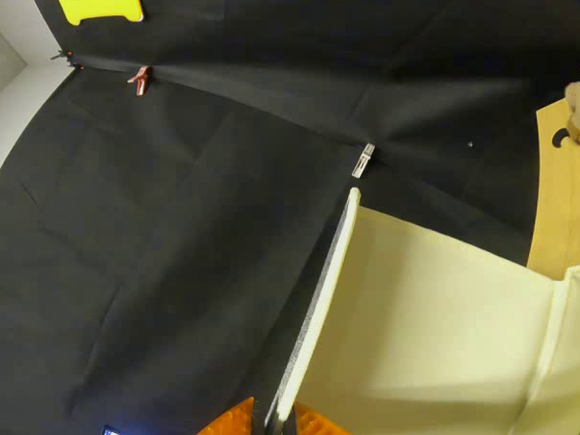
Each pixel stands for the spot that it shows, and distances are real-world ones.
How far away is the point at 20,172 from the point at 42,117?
0.947 feet

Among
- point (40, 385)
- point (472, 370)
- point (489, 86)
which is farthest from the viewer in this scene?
point (40, 385)

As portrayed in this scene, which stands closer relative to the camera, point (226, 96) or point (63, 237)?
point (63, 237)

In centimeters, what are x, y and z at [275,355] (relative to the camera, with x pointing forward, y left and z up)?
(70.9, 3.4, -38.8)

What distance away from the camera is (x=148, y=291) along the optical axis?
75.0 cm

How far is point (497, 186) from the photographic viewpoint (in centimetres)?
72.6

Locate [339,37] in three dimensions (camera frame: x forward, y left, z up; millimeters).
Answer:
(595, -111, 474)

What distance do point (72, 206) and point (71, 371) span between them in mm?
577

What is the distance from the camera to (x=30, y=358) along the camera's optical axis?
0.64 m

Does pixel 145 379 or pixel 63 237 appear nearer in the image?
pixel 145 379

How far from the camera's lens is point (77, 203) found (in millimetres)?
829

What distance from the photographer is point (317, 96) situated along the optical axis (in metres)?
0.82

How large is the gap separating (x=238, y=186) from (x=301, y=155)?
201 millimetres

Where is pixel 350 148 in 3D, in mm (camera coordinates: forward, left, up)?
(881, -172, 230)

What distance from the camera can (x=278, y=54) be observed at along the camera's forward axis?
2.359 ft

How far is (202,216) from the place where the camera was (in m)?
0.82

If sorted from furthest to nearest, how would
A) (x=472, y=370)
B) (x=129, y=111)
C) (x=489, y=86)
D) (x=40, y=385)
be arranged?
(x=129, y=111), (x=40, y=385), (x=489, y=86), (x=472, y=370)

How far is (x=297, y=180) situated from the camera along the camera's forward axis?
852mm

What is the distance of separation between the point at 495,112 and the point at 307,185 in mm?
541

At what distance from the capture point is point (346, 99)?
782 mm

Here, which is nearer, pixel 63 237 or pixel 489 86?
pixel 489 86

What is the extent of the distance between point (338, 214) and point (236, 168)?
312 millimetres

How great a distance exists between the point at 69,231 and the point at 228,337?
61.0 centimetres
